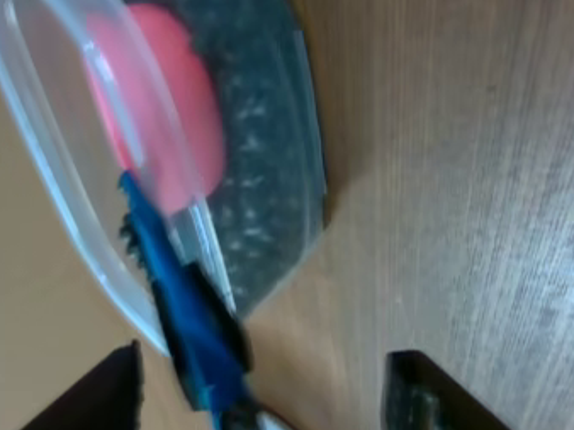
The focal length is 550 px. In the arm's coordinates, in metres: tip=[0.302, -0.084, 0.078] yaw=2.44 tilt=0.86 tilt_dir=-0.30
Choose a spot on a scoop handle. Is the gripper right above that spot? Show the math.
Scoop handle: at (179, 299)
Where the gripper would land: (530, 148)
Error right in the image ≈ -0.023 m
Error up in the image ≈ 0.000 m
Image right, in the arm's axes = (cos(yaw), sin(yaw)) = (cos(2.44), sin(2.44)) = (-0.764, 0.645)
Image up, in the arm's axes = (-sin(yaw), cos(yaw)) = (-0.645, -0.764)
Move = error right · image right + error up · image up = -0.023 · (-0.764, 0.645) + 0.000 · (-0.645, -0.764) = (0.018, -0.015) m
Goal = tip + move = (0.302, -0.084) + (0.018, -0.015) = (0.320, -0.099) m
Length of the move = √(0.018² + (-0.015)²) = 0.023 m
Lined up (within 0.02 m)? 0.023 ≥ 0.02, so no
